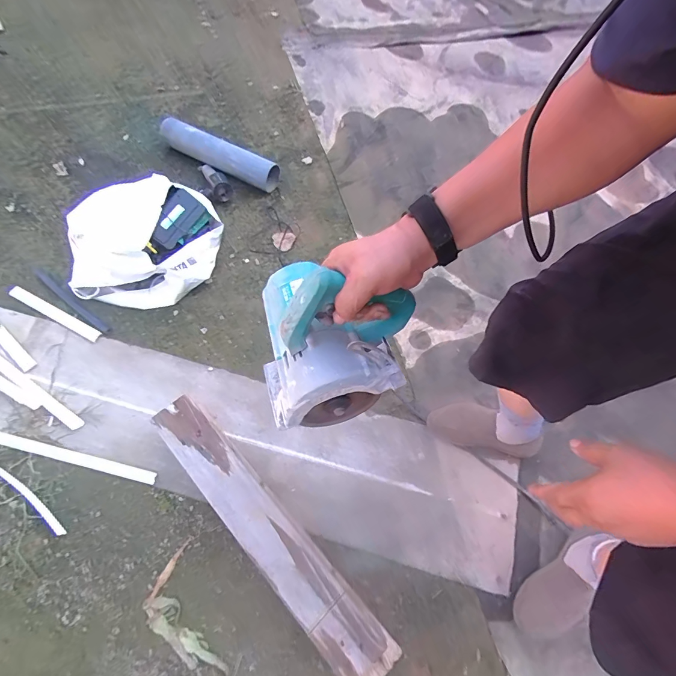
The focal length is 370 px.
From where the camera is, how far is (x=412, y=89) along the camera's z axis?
4.589 ft

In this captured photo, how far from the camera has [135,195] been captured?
979 millimetres

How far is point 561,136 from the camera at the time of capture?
304mm

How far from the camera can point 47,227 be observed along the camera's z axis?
1102mm

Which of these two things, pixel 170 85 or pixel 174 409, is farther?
pixel 170 85

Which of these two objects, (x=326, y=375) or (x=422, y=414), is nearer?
(x=326, y=375)

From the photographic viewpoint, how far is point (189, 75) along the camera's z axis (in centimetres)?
142.4

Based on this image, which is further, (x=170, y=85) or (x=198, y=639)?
(x=170, y=85)

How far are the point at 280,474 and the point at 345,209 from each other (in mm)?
799

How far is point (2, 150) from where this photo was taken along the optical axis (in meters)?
1.227

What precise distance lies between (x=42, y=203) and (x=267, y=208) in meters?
0.685

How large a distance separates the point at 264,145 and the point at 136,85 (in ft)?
1.841

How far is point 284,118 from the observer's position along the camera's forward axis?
1.308 metres

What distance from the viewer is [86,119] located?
131.0 centimetres

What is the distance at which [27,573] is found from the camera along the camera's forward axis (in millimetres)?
730

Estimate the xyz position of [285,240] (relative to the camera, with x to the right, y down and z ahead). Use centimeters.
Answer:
(-15.6, -28.8, 110.9)

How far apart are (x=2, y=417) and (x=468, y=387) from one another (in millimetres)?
1096

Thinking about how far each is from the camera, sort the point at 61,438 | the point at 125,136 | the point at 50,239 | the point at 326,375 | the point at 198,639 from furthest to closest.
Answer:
the point at 125,136 → the point at 50,239 → the point at 61,438 → the point at 198,639 → the point at 326,375

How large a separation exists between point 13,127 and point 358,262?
1.584 m

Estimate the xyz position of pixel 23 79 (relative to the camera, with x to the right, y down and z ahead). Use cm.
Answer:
(-117.3, -96.6, 139.7)

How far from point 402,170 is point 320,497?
1022mm

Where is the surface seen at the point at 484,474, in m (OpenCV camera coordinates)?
(0.328, 0.306, 0.840)

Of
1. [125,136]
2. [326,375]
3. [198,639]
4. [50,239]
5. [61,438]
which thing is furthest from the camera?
[125,136]
